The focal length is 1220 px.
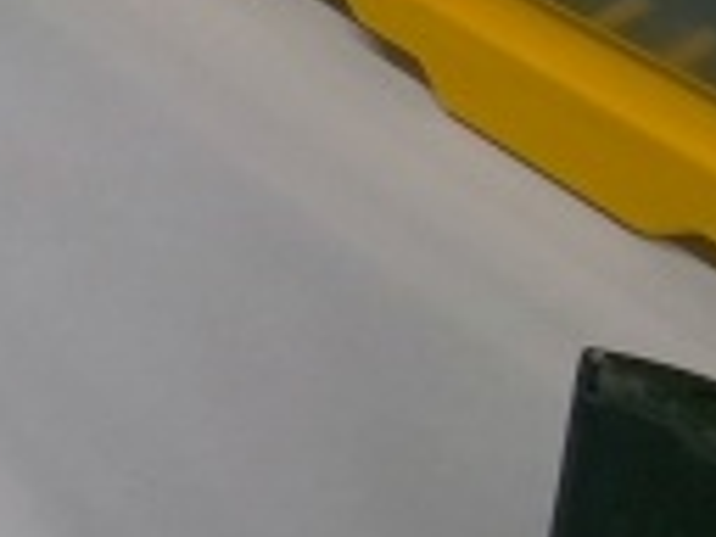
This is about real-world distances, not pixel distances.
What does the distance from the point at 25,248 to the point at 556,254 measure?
100mm

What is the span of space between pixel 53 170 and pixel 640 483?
177mm

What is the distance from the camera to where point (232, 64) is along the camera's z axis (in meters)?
0.272

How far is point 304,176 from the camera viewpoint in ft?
0.822

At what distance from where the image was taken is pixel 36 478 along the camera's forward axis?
0.200 m

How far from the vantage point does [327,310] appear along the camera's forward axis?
0.228 m

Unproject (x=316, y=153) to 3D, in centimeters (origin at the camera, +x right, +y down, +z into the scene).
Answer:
(-1.0, -2.3, 25.5)

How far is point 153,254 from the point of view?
234mm

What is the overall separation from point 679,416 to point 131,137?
0.181m

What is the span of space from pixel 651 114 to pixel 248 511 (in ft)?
0.330

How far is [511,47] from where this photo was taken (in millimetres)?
245

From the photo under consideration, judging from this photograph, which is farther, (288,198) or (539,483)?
(288,198)

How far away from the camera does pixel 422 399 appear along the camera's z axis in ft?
0.711

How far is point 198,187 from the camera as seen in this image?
0.247 meters

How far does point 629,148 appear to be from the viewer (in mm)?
237

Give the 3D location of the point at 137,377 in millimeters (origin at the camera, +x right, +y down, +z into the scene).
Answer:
(-39, 19, 215)

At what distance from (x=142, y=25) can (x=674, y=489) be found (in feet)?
0.698

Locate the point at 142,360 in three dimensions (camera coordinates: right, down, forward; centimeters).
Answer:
(-3.9, 1.7, 21.8)

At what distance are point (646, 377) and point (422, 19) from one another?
0.168 metres
